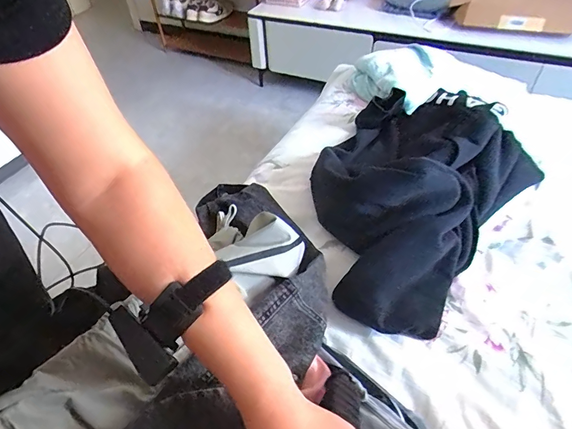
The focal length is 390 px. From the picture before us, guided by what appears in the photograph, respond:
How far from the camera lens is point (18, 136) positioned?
0.257 m

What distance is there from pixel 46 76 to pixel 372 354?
0.563 metres

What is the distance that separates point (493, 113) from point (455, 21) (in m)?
1.016

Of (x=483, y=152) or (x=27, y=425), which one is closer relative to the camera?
(x=27, y=425)

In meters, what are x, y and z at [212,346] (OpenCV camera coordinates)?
(-0.061, 0.108, 0.314)

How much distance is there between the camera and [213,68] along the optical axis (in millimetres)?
2206

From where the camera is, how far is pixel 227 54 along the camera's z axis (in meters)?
2.090

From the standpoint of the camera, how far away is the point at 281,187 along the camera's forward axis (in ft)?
2.791

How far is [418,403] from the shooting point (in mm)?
563

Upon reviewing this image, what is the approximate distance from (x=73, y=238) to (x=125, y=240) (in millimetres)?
458

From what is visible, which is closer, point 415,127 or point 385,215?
point 385,215

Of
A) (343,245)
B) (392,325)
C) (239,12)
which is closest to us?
(392,325)

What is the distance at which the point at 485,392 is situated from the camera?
0.566 meters

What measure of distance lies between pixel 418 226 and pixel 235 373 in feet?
1.410

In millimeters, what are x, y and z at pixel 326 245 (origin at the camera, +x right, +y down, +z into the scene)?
(75, 59, 737)

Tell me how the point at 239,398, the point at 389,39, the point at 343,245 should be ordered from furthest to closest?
the point at 389,39, the point at 343,245, the point at 239,398

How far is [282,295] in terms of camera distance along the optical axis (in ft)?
1.594

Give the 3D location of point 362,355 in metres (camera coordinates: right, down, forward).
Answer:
(0.116, 0.218, 0.610)

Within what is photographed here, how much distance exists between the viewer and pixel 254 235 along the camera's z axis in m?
0.522

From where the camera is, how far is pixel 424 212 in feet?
2.115

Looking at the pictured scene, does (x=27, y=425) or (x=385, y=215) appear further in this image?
(x=385, y=215)

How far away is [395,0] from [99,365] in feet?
5.708

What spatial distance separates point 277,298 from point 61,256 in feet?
1.412
